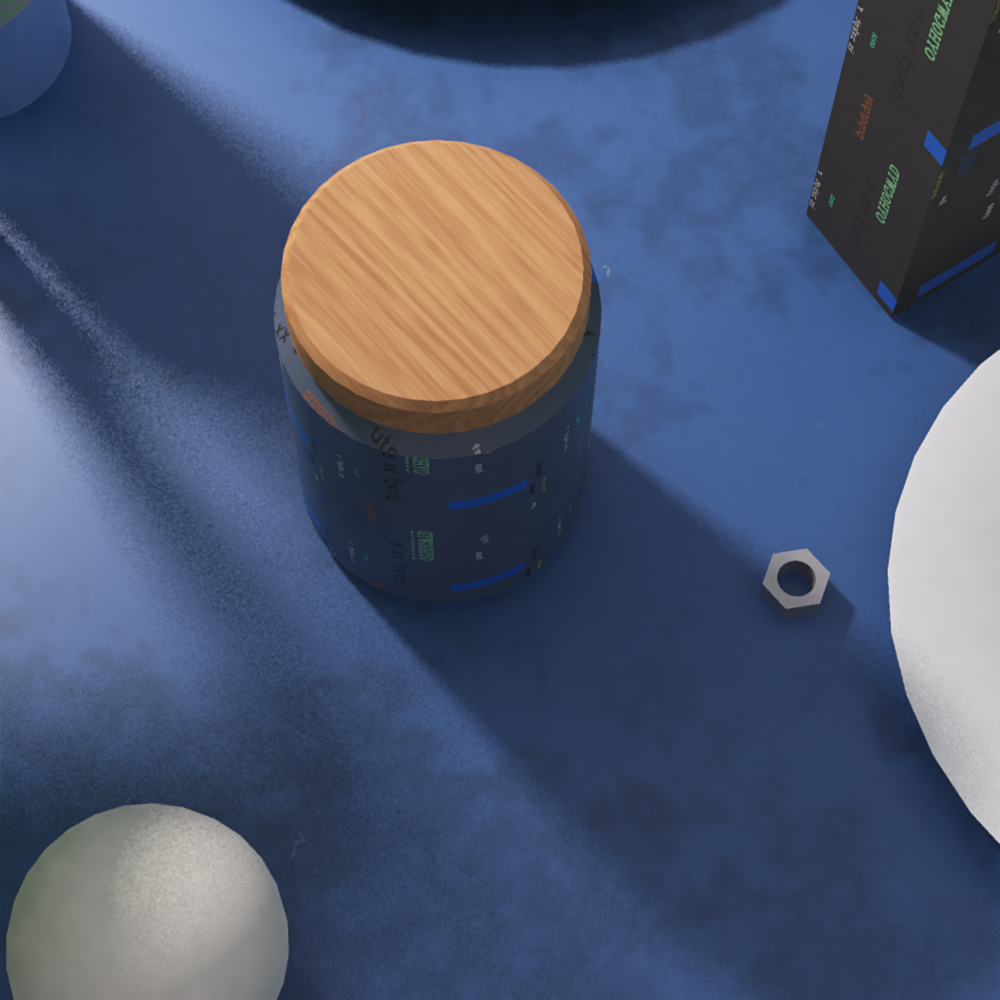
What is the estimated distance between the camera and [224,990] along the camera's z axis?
53.7 cm

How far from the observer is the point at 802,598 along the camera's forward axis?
626 millimetres

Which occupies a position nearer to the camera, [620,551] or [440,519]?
[440,519]

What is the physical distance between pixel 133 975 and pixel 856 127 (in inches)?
11.32

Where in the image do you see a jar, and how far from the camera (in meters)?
(439,367), 0.531 meters

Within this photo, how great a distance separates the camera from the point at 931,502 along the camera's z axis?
0.631 meters

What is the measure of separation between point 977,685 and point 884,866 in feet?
0.174

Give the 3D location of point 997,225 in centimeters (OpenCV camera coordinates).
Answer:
(13.9, -7.6, 65.7)

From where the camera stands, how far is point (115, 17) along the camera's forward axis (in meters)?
0.709

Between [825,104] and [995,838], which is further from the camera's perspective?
[825,104]

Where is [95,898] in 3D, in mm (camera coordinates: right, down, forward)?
(-92, 90, 534)

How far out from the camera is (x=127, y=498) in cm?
64.5

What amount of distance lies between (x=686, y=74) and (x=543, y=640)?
18.5 cm

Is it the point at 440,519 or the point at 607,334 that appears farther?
the point at 607,334

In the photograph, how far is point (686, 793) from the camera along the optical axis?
61.3 cm

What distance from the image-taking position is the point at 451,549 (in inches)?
23.39

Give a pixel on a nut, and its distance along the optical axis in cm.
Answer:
[802,567], 63.3 cm

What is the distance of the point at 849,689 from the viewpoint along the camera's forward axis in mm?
625

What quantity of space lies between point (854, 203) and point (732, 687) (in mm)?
139
